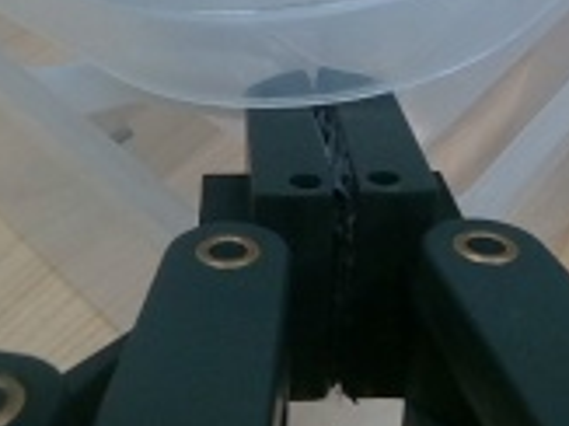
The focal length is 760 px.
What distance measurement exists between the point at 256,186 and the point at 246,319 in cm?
2.1

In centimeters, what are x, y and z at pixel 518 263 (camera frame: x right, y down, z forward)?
(2.3, 0.5, 7.6)

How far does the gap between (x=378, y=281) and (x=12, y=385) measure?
4.2cm

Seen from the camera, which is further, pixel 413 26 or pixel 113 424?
pixel 413 26

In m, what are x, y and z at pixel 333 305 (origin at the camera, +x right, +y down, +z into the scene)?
(0.006, 0.011, 0.090)

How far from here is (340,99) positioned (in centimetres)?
10.8

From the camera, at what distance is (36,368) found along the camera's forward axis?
0.064 meters

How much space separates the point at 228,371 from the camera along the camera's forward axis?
62 mm

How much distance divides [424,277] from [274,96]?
0.042 meters

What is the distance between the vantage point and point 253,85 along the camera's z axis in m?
0.110

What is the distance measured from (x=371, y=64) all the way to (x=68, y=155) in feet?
0.164

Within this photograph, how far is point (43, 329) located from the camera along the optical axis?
8.62 inches

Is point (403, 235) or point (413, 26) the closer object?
point (403, 235)

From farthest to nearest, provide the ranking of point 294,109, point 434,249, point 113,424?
point 294,109 → point 434,249 → point 113,424

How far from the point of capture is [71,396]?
0.224 feet

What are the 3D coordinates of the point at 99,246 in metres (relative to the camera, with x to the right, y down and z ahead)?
(-0.048, 0.008, 0.197)

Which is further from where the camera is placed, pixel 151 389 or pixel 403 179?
pixel 403 179

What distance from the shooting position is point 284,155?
9.2cm

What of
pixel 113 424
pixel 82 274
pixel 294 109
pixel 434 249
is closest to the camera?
pixel 113 424

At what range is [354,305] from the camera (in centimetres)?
8.9

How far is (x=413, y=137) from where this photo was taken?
9.6 cm
